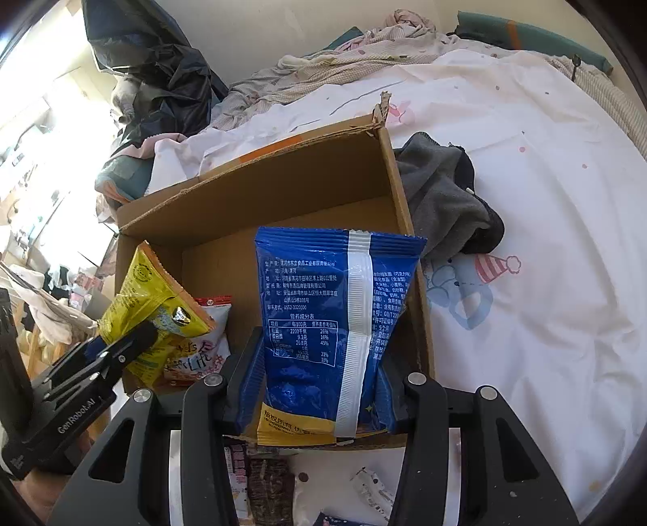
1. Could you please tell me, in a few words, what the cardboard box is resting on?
A white sheet
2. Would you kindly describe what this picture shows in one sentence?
Black grippers hold a blue and yellow snack packet over an open cardboard box containing other packets, on a white sheet with clothes and fabric nearby.
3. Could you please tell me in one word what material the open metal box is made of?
Cardboard
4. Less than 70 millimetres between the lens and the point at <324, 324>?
no
